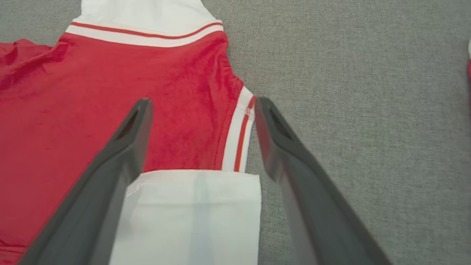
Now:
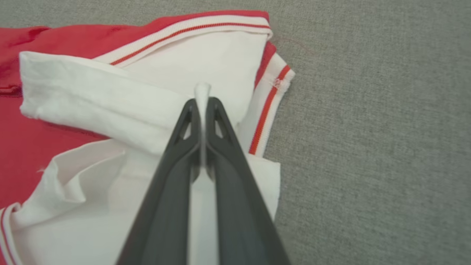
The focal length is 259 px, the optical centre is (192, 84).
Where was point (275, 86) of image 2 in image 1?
[246, 114]
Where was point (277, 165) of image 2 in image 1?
[256, 177]
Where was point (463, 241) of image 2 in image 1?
[399, 214]
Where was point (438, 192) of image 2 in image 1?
[377, 180]
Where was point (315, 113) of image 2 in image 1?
hidden
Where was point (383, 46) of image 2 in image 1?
[327, 67]
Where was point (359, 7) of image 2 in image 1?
[307, 34]
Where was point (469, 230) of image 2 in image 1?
[403, 205]
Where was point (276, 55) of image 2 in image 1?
[245, 89]
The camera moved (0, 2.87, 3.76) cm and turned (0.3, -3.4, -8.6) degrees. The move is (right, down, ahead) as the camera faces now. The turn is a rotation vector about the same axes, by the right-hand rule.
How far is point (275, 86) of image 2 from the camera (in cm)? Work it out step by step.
In image 1: (246, 114)
Lens distortion: small
Without the rotation = (246, 114) rotated by (-0.3, 3.4, 8.6) degrees = (257, 125)
Shift in y = 125 - 86 = 39 px
Pixels from centre = 125 - 84 = 41 px
Depth = (focal length × move down - pixels from centre × move ahead) / shift = (259 × 2.87 - 41 × 3.76) / 39 = (743.33 - 154.16) / 39 = 589.17 / 39 = 15.1 cm
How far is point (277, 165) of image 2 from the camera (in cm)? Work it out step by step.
In image 1: (256, 177)
Lens distortion: small
Without the rotation = (256, 177) rotated by (-0.3, 3.4, 8.6) degrees = (258, 190)
Shift in y = 190 - 165 = 25 px
Pixels from centre = 190 - 84 = 106 px
Depth = (focal length × move down - pixels from centre × move ahead) / shift = (259 × 2.87 - 106 × 3.76) / 25 = (743.33 - 398.56) / 25 = 344.77 / 25 = 13.8 cm
